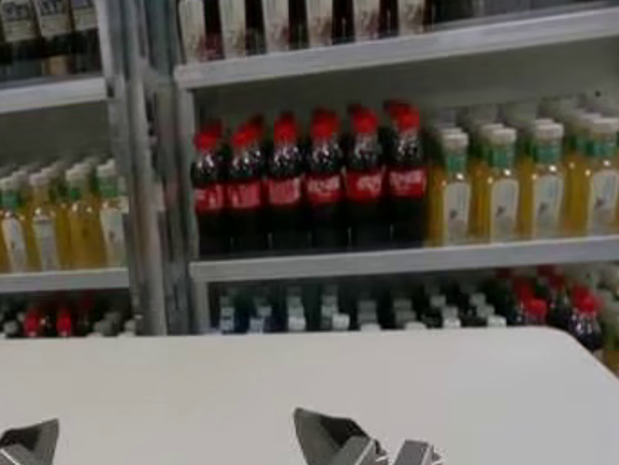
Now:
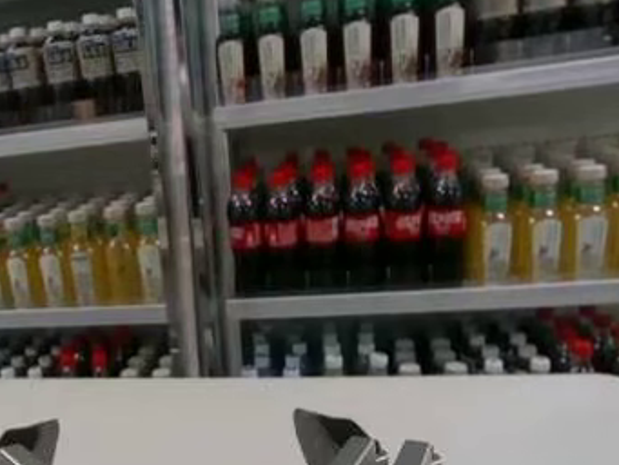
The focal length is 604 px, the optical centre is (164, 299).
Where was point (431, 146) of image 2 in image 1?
[394, 106]
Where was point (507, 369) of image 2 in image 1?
[465, 327]
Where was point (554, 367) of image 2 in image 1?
[510, 325]
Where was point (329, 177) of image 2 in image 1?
[293, 137]
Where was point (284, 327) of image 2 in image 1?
[249, 290]
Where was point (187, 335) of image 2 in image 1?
[154, 298]
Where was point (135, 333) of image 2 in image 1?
[100, 297]
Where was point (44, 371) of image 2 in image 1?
[9, 336]
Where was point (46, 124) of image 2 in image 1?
[6, 84]
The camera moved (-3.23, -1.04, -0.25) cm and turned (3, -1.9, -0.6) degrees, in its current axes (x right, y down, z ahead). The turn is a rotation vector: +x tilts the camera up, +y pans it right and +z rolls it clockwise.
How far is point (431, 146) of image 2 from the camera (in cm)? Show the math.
Match in image 1: (394, 106)
Lens distortion: small
Without the rotation = (394, 106) rotated by (-3, 1.9, 0.6) degrees = (415, 141)
Disparity in x = 415 − 431 = -16 px
Pixels from centre = 415 − 164 = 251 px
Depth = (focal length × move right − pixels from centre × move ahead) / disparity = (604 × (-3.23) − 251 × (-0.25)) / (-16) = (-1950.92 − (-62.75)) / (-16) = -1888.17 / (-16) = 118.0 cm
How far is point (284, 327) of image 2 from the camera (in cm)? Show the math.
Match in image 1: (249, 290)
Lens distortion: small
Without the rotation = (249, 290) rotated by (-3, 1.9, 0.6) degrees = (270, 323)
Disparity in x = 270 − 284 = -14 px
Pixels from centre = 270 − 164 = 106 px
Depth = (focal length × move right − pixels from centre × move ahead) / disparity = (604 × (-3.23) − 106 × (-0.25)) / (-14) = (-1950.92 − (-26.5)) / (-14) = -1924.42 / (-14) = 137.5 cm
